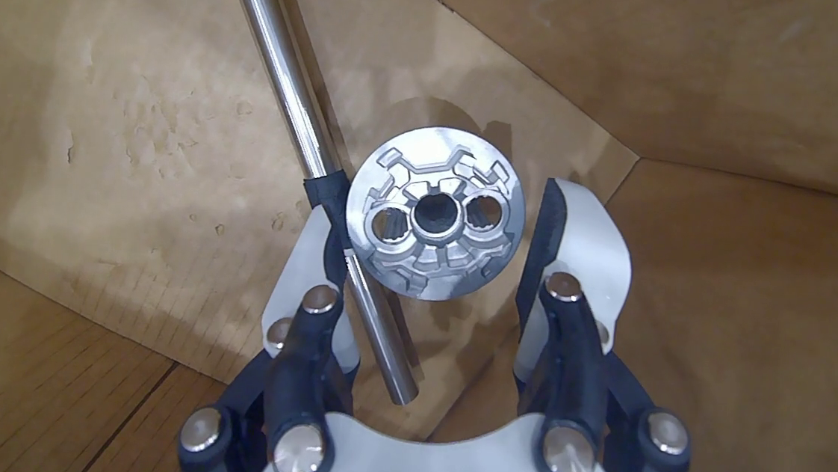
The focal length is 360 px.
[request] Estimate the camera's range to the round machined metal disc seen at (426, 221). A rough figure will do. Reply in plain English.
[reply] Maybe 0.12 metres.
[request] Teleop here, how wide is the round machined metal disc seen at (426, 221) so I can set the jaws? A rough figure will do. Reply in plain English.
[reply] Something like 0.06 metres.
